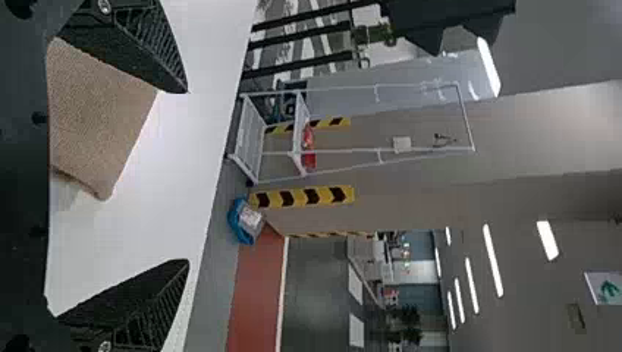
1. How far away from the viewer does the spot at pixel (247, 189) sit? (in meters)
approx. 2.44 m
2. Would the spot at pixel (263, 79) be farther from the viewpoint than the spot at pixel (490, 113)? Answer yes or no.
yes
3. How far is the spot at pixel (255, 280) from me, looking through this camera? (in meters)
approx. 2.45 m
